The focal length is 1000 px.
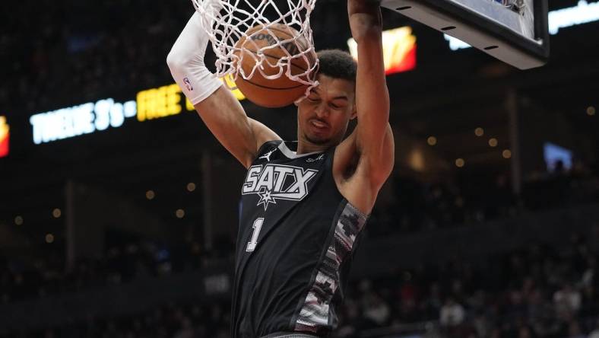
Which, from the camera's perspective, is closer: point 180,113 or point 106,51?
point 180,113

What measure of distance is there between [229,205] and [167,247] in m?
3.09

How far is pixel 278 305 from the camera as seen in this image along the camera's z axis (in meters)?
3.36

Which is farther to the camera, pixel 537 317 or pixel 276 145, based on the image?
pixel 537 317

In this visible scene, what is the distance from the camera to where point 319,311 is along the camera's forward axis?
3.37 metres

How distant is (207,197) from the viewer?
23812mm

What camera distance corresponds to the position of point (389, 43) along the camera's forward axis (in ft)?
53.2

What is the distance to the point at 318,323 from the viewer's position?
3.34m

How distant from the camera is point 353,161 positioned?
3529mm

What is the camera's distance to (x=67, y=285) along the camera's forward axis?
21.7 metres

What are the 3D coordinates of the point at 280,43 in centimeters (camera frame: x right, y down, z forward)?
(-7, -45, 358)

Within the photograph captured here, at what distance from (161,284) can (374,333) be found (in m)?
7.28

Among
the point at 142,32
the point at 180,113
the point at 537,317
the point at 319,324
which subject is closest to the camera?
the point at 319,324

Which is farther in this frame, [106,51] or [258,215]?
[106,51]

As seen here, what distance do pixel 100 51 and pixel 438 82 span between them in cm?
764

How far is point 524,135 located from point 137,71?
805 centimetres

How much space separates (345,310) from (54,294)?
25.1 feet

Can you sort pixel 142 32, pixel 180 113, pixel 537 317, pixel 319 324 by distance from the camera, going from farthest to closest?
pixel 142 32 > pixel 180 113 > pixel 537 317 > pixel 319 324

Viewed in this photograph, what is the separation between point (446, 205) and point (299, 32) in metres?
15.2

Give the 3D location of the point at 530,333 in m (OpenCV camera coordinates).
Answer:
(2.99, 2.13, 12.88)

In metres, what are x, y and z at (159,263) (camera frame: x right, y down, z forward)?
(-3.02, 2.04, 21.48)

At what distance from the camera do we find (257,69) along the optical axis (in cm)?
363

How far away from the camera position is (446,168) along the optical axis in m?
25.5
